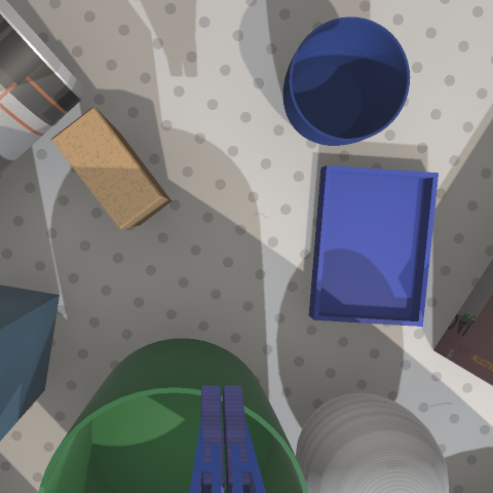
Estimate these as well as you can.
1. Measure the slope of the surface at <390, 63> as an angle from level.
Around 87°.
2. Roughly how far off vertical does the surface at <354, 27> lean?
Around 1°.
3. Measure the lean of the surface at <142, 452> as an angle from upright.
Around 90°.
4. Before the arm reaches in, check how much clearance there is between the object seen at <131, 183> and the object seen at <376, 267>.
Around 7.8 cm.
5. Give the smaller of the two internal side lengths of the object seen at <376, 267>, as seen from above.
Around 5.3 cm.
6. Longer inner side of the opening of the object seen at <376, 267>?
Around 7.5 cm.
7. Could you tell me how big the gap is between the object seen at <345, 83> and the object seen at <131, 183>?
Around 6.9 cm.
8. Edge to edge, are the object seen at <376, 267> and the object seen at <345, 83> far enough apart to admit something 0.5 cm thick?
Yes.
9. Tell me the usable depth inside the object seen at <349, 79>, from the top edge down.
Around 3.7 cm.
